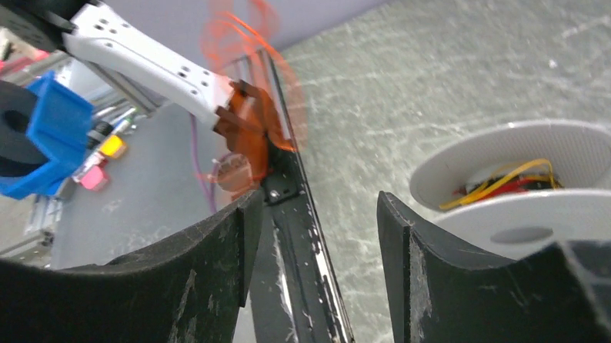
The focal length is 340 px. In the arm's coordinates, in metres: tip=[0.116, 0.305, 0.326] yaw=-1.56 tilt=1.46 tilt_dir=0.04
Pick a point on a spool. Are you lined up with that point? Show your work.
Spool: at (539, 205)
Spot straight below the gripper: (398, 313)
Error right in the image ~ 0.131 m
Error up in the image ~ 0.043 m
Image right, in the arm's axes = (cos(yaw), sin(yaw)) = (cos(-1.56), sin(-1.56)) = (0.011, -1.000)
Image up, in the arm's axes = (-sin(yaw), cos(yaw)) = (1.000, 0.011)
Move = error right * image right + error up * image up = 0.131 * (0.011, -1.000) + 0.043 * (1.000, 0.011) = (0.044, -0.131) m
New position = tip + move = (0.116, 0.305) + (0.044, -0.131) = (0.160, 0.174) m
Length of the move = sqrt(0.044**2 + (-0.131)**2) = 0.138 m
Lined up (within 0.02 m)? 0.138 >= 0.02, so no
